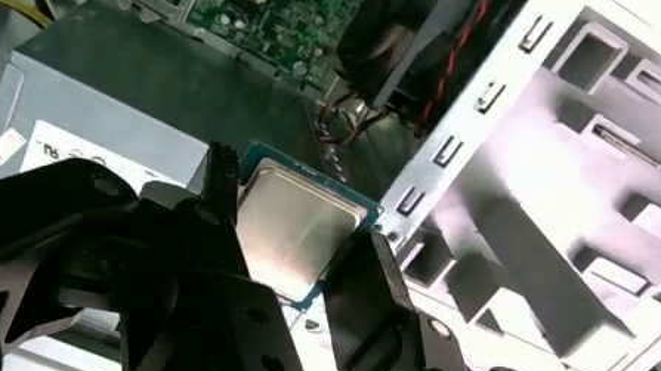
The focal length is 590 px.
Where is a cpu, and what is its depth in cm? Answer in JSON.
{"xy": [284, 223], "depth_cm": 15.0}
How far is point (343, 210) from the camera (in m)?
0.15
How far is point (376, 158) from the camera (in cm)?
28.3
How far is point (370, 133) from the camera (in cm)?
29.8
